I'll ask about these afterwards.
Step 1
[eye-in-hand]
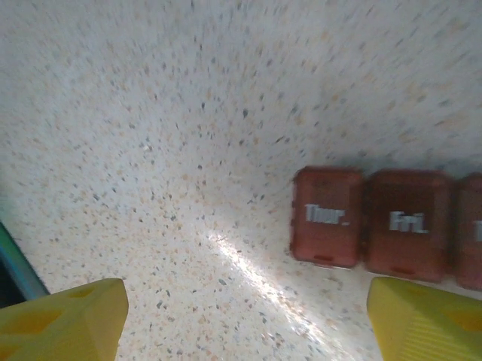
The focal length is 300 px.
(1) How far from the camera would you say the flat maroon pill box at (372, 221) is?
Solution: 11.3cm
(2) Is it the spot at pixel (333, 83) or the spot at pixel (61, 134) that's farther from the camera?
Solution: The spot at pixel (61, 134)
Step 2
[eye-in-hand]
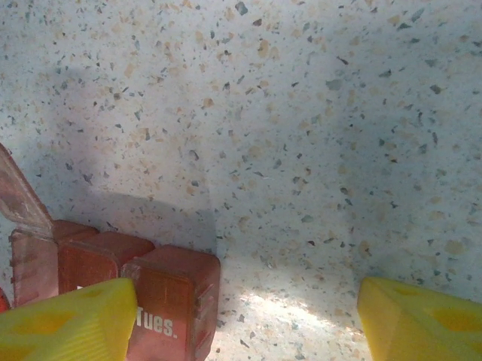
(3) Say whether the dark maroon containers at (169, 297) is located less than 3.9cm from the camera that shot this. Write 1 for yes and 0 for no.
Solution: 0
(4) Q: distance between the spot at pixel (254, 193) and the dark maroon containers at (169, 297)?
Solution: 4.3cm
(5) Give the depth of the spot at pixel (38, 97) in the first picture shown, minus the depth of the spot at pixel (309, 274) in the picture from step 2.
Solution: 14.0cm
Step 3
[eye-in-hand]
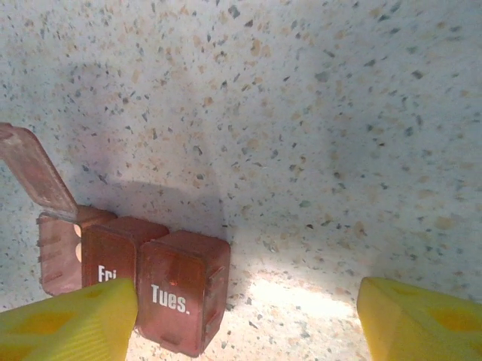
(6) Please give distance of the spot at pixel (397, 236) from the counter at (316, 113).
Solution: 4.8cm
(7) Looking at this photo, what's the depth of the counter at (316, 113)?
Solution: 9.8cm
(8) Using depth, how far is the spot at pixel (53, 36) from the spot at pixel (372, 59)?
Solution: 14.2cm
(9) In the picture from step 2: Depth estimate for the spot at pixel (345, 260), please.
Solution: 9.4cm
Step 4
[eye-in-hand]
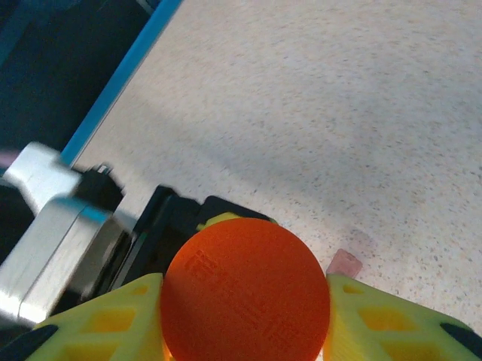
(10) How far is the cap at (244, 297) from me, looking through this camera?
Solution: 7.6cm
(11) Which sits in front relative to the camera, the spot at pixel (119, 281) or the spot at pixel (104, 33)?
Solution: The spot at pixel (119, 281)
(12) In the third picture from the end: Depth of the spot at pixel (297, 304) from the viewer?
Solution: 10.1cm
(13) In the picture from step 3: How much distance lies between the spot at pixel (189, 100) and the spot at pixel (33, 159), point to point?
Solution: 5.9cm
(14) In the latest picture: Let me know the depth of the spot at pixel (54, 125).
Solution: 62.9cm
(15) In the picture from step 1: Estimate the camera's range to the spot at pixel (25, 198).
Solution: 23.9cm
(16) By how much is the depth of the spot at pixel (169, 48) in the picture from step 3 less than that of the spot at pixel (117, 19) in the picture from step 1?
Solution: 8.8cm
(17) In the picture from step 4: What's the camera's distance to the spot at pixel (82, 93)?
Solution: 63.8cm
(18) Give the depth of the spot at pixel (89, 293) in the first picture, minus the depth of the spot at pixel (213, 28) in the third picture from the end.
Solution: -2.3cm
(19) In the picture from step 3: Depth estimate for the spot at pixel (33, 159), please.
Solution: 10.1cm
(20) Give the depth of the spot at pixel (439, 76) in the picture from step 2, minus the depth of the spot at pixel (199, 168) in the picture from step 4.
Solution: -38.7cm
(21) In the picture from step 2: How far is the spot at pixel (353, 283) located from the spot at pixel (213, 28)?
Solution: 9.7cm
